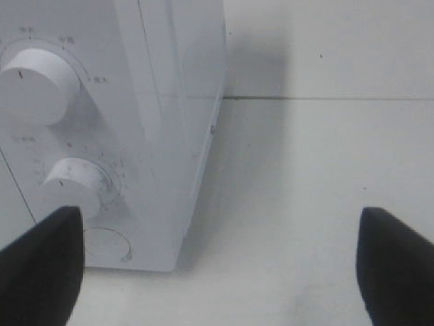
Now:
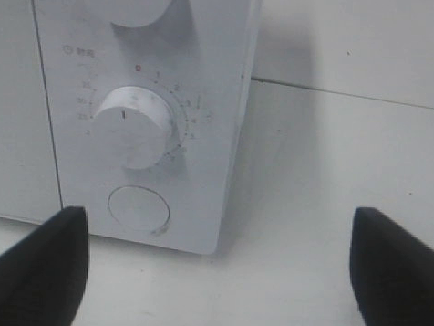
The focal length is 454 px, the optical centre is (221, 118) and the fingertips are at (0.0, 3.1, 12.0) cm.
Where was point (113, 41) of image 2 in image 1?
[45, 129]
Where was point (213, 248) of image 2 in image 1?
[173, 267]
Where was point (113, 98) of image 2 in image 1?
[55, 170]
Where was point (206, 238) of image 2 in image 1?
[164, 260]
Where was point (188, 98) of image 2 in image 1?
[113, 160]
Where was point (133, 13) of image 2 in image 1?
[43, 116]
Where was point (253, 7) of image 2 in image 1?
[143, 89]
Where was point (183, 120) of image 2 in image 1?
[116, 177]
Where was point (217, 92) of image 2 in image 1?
[133, 152]
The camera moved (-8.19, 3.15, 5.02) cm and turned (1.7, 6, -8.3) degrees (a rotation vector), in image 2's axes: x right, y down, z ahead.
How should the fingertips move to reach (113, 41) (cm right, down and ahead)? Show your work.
In image 1: (45, 129)
Lens distortion: small
With the camera's turn undone = (45, 129) rotated by (-1.7, -6, 8.3) degrees = (-13, 113)
Shift in x = -13 - 113 = -126 px
Pixels from centre = -13 - 221 = -234 px
Depth = (focal length * move right - pixels from centre * move ahead) / shift = (454 * (-8.19) - (-234) * 5.02) / (-126) = (-3718.26 - (-1174.68)) / (-126) = -2543.58 / (-126) = 20.2 cm
Right of the camera = (x - centre x) * depth / focal length = (113 - 221) * 20.2 / 454 = -4.8 cm
Down from the camera = (y - centre y) * depth / focal length = (41 - 118) * 20.2 / 454 = -3.4 cm
Offset = (right, down, depth) - fingertips = (-4.8, -3.4, 20.2) - (0.0, 3.1, 12.0) = (-4.8, -6.5, 8.2) cm
Between the fingers? no
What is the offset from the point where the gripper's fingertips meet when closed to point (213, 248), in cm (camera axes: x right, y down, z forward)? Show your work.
In image 1: (173, 267)
Lens distortion: small
With the camera's turn undone = (173, 267) rotated by (-1.7, -6, 8.3) degrees = (101, 273)
Shift in x = 101 - 213 = -112 px
Pixels from centre = 101 - 221 = -120 px
Depth = (focal length * move right - pixels from centre * move ahead) / shift = (454 * (-8.19) - (-120) * 5.02) / (-112) = (-3718.26 - (-602.4)) / (-112) = -3115.86 / (-112) = 27.8 cm
Right of the camera = (x - centre x) * depth / focal length = (213 - 221) * 27.8 / 454 = -0.5 cm
Down from the camera = (y - centre y) * depth / focal length = (248 - 118) * 27.8 / 454 = 8.0 cm
Offset = (right, down, depth) - fingertips = (-0.5, 8.0, 27.8) - (0.0, 3.1, 12.0) = (-0.5, 4.9, 15.8) cm
Between the fingers? no
